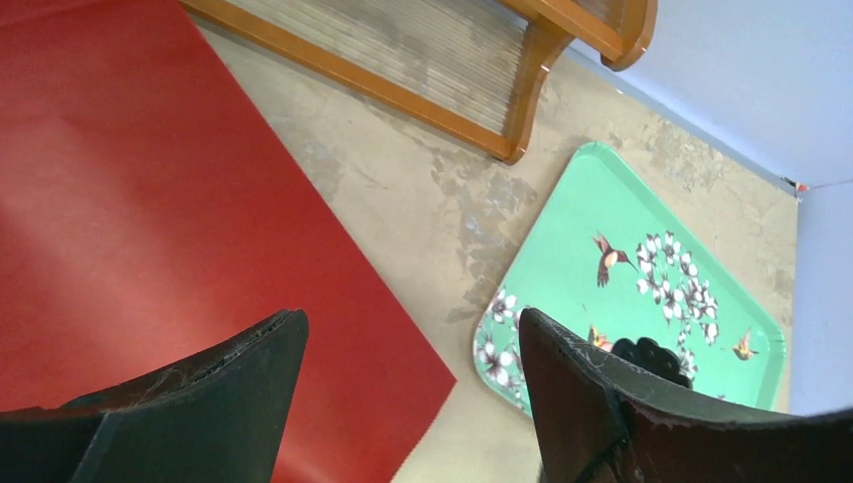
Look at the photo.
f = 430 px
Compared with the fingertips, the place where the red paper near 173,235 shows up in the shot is higher.
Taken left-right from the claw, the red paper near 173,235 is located 13.7 centimetres left.
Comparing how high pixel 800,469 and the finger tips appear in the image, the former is lower.
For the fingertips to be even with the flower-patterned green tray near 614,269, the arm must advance 23.3 centimetres.
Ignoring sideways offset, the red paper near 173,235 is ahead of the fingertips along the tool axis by 8.3 centimetres.
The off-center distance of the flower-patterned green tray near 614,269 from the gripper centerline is 21.8 centimetres right.
